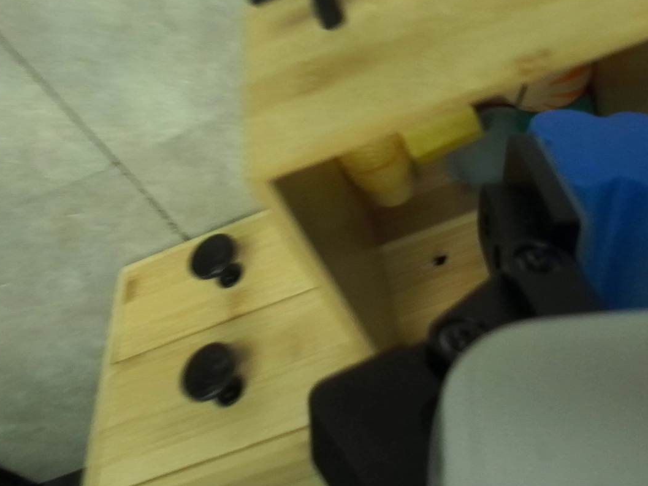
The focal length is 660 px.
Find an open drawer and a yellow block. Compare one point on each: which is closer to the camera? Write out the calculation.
Open drawer: at (490, 35), depth ~ 21.6 cm
Yellow block: at (441, 135), depth ~ 34.0 cm
Depths: 21.6 < 34.0
Closer: open drawer
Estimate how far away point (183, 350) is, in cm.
37.3
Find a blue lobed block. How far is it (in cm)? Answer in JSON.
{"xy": [623, 194], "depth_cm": 14.7}
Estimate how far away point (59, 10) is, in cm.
32.2
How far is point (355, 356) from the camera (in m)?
0.327
